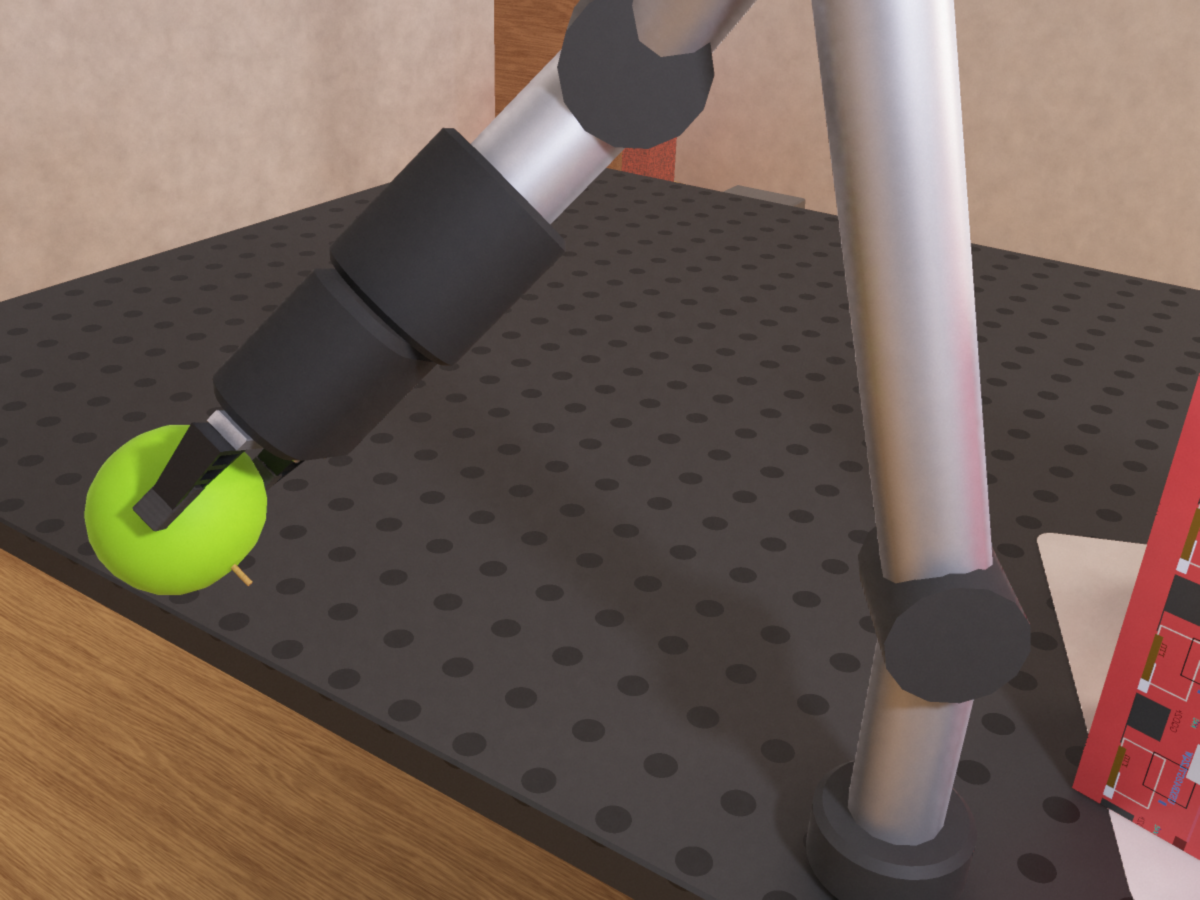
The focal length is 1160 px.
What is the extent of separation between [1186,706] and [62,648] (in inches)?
67.15

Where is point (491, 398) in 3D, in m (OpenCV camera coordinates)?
(-0.093, -0.044, 0.990)

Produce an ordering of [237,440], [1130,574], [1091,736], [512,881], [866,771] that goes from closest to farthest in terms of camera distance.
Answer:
[237,440] < [866,771] < [1091,736] < [1130,574] < [512,881]

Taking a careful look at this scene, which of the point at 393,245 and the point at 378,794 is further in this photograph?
the point at 378,794

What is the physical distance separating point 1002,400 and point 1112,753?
1.611 ft

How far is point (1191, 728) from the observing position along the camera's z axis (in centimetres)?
54.5

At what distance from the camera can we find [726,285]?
4.109 feet

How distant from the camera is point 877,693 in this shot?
500mm

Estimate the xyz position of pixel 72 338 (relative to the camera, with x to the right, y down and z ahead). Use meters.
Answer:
(-0.487, -0.103, 1.071)

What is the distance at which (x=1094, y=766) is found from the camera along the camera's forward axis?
59.1 cm

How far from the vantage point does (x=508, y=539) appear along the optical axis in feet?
2.616

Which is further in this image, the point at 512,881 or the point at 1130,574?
the point at 512,881

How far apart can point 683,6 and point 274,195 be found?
3.122 m

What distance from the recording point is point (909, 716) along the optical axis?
490mm

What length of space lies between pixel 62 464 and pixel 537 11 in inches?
76.15

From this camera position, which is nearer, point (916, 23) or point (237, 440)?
point (916, 23)

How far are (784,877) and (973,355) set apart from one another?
10.76 inches

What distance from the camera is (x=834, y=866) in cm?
52.9

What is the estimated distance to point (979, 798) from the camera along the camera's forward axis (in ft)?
1.961

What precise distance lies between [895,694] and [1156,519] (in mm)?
151

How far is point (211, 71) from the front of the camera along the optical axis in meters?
3.047

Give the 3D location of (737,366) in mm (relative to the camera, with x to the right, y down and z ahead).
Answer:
(126, -77, 1066)

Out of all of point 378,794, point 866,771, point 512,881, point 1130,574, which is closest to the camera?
point 866,771
